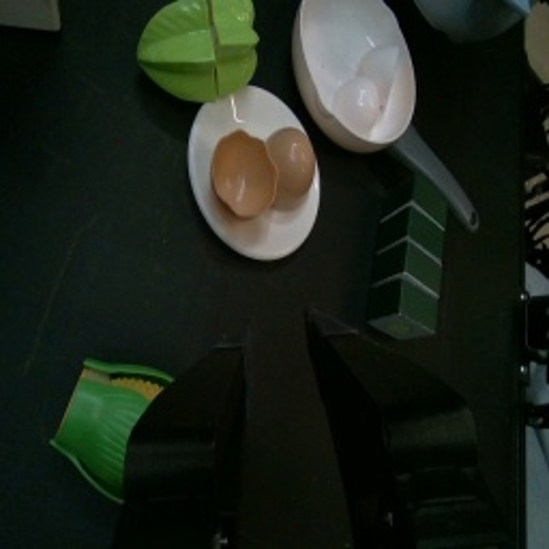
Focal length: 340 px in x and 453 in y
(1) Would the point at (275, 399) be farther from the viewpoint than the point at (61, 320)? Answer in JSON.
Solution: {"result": true}
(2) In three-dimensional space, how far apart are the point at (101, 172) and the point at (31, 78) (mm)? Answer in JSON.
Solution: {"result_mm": 58}
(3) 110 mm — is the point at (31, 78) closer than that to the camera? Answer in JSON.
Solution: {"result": false}
